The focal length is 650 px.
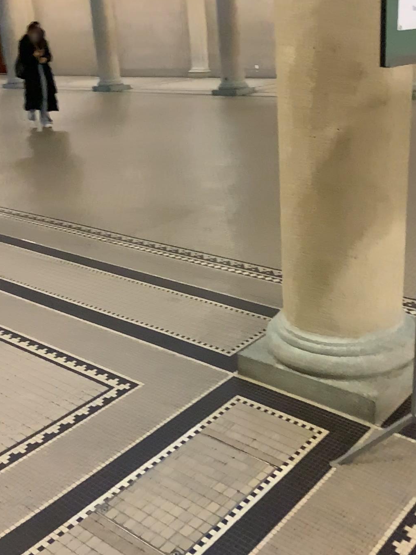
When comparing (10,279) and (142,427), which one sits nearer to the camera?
(142,427)

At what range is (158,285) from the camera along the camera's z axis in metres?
4.18

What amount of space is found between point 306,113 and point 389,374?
3.78 ft

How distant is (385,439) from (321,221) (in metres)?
0.89

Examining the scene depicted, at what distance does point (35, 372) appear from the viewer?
3270 millimetres

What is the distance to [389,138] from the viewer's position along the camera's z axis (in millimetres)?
2537

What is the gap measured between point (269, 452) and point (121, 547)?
0.68m

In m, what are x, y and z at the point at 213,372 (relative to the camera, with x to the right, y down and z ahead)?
(0.03, 0.45, 3.12)

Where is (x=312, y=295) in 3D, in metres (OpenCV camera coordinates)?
(0.45, 0.08, 2.77)

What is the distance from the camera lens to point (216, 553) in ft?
6.73

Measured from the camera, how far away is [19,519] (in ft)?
7.46

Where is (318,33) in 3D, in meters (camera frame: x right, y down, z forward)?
(0.40, -0.89, 2.36)

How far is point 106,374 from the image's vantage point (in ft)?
10.4

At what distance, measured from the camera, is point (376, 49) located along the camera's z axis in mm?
2228

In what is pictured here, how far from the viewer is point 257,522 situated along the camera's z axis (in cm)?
216

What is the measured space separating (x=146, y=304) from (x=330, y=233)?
1.60 meters

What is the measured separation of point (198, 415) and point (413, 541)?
1055 millimetres

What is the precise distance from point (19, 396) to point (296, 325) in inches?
51.8

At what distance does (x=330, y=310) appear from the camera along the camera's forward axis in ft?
9.01
